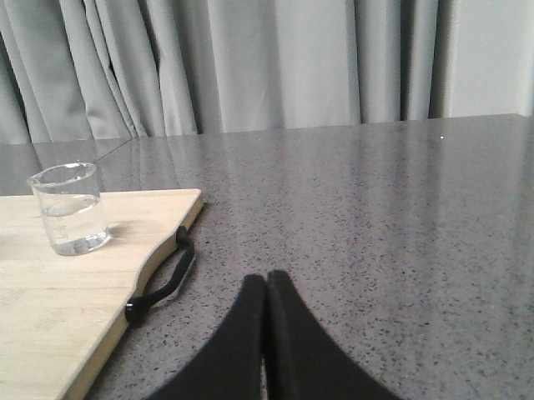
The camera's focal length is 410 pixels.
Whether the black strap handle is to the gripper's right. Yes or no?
no

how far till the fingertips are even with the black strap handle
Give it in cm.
11.5 cm

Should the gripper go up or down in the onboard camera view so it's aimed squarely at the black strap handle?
down

